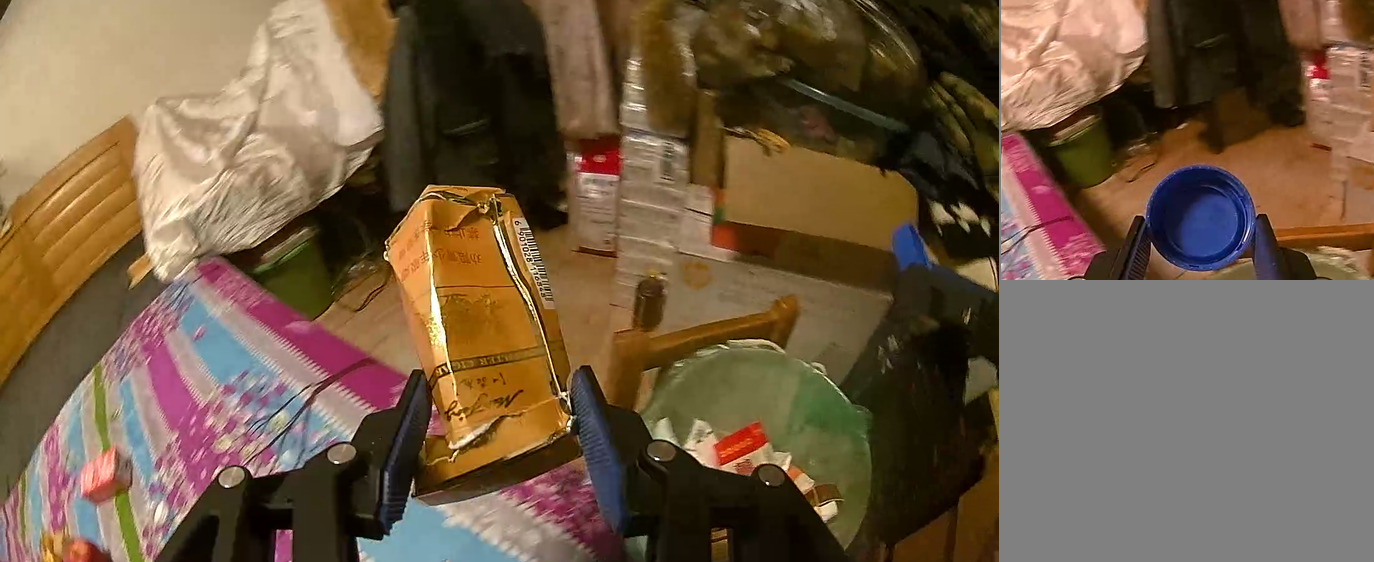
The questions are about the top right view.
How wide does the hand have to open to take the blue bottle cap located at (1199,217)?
1.6 in

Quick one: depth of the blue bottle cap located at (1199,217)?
4.7 in

